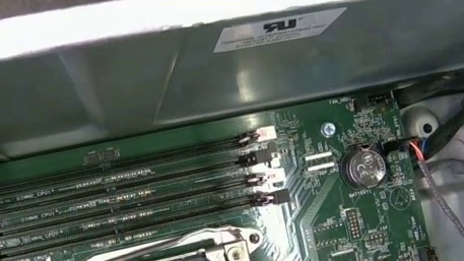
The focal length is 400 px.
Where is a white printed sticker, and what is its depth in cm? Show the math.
Pixel: (274, 30)
Edge pixels: (218, 40), (335, 20)
Apparent size = √((335 − 218)² + (40 − 20)²) = 119 px
True size ≈ 3.1 cm
Distance from the camera = focal length × true size ÷ apparent size = 400 × 3.1 ÷ 119 = 10.4 cm
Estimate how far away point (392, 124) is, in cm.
21.8
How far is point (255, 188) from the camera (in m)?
0.202
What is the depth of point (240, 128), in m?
0.206
